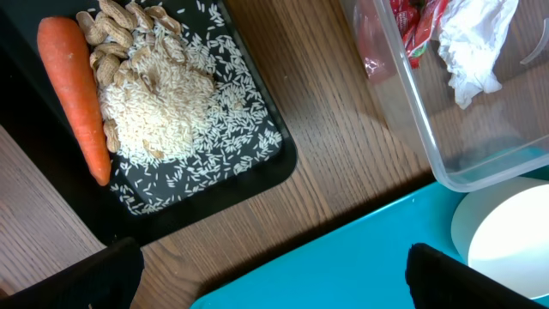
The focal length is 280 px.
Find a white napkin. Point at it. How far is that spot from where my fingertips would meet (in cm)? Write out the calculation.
Where the fingertips would meet: at (273, 253), depth ≈ 9.5 cm
White napkin: at (475, 20), depth ≈ 20.2 cm
Ahead = object depth - fingertip depth = 20.2 - 9.5 = 10.7 cm
Right of the fingertips ≈ 14.8 cm
Down from the fingertips ≈ -13.3 cm
Total distance = sqrt(ahead^2 + right^2 + down^2) = sqrt(10.7^2 + 14.8^2 + (-13.3)^2) = 22.6 cm
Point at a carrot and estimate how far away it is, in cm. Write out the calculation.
Location: (63, 51)
Edges: (54, 17), (102, 185)
Size in the image = sqrt((102 - 54)^2 + (185 - 17)^2) = 175 px
Actual size ≈ 13.4 cm
Distance = focal length * actual size / size in the image = 280 * 13.4 / 175 = 21.4 cm
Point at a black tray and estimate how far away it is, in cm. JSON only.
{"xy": [33, 120], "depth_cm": 22.4}
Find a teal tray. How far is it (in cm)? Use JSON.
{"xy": [341, 273], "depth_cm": 30.4}
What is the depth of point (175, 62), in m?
0.222
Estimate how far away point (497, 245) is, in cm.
24.5
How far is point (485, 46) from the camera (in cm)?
20.9
